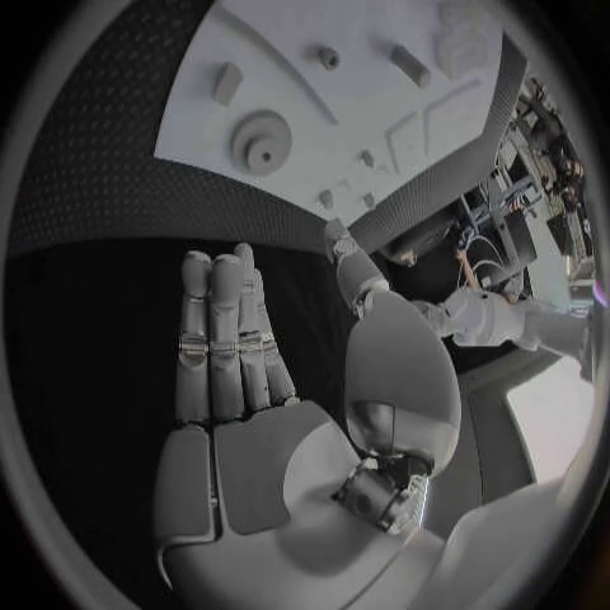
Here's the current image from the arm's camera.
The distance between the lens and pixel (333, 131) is 15.4 centimeters.
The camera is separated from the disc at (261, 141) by 12.5 centimeters.
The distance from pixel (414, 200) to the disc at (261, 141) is 45.6 centimeters.
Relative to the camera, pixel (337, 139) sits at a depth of 16.5 centimeters.
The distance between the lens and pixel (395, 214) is 43.6 centimeters.
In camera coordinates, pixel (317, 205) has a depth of 27.8 centimeters.
